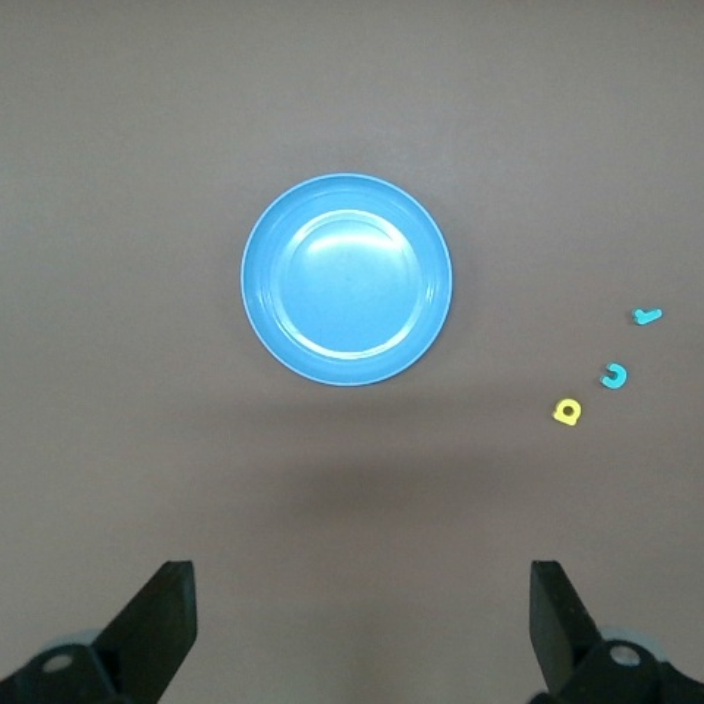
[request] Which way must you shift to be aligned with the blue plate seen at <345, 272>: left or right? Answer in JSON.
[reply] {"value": "left"}
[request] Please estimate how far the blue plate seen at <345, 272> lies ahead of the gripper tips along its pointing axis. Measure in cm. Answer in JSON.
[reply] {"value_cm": 39.6}
